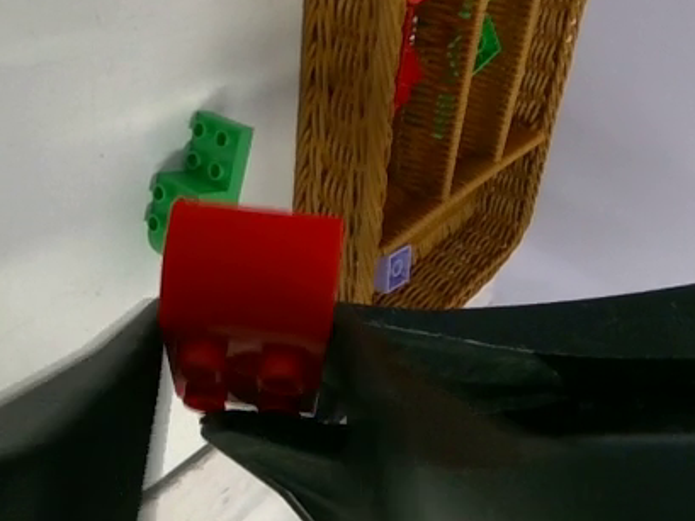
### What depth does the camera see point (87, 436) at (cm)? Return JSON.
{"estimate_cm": 7.6}

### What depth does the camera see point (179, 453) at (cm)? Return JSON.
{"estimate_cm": 43.4}

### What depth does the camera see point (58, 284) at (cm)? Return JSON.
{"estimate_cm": 29.3}

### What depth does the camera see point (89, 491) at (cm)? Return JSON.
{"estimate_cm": 7.7}

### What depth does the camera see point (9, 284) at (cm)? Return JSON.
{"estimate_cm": 27.1}

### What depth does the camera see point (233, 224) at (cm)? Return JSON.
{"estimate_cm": 12.1}

